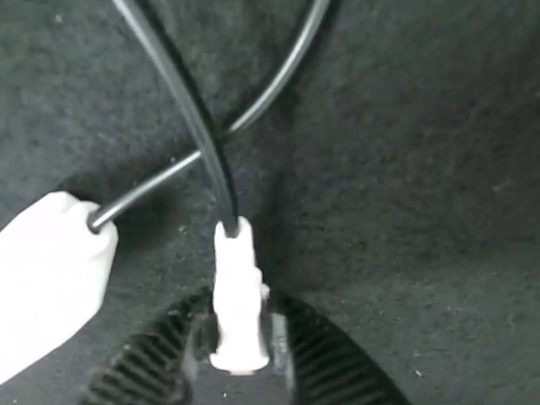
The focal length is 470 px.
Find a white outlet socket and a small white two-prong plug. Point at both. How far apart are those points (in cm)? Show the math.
White outlet socket: pixel (22, 292), depth ≈ 10.0 cm
Small white two-prong plug: pixel (237, 272), depth ≈ 10.9 cm
Offset across the image ≈ 4.5 cm
Depth offset = 10.9 − 10.0 = 0.9 cm
Straight-line distance = √(offset across the image² + depth offset²) = √(4.5² + 0.9²) = 4.6 cm
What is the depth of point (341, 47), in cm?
8.7
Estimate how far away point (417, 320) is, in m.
0.13
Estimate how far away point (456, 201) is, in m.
0.11
